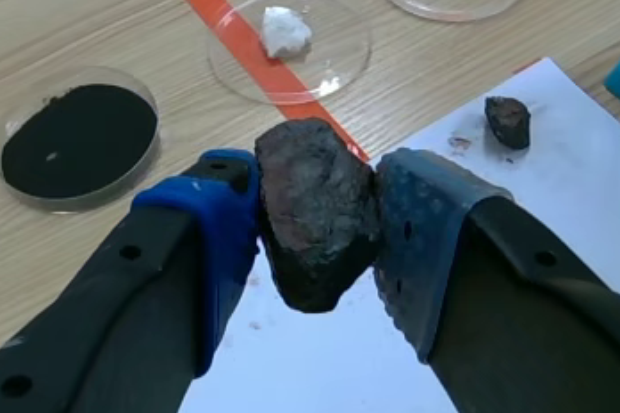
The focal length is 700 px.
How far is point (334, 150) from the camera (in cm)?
11.3
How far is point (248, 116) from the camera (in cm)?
36.3
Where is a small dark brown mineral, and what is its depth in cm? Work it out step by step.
Position in the image: (506, 116)
Edges: (507, 98), (507, 146)
Size in pixels = 146 − 98 = 48 px
Real size ≈ 2.3 cm
Distance = focal length × real size ÷ size in pixels = 700 × 2.3 ÷ 48 = 33.5 cm
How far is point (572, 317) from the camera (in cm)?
7.9
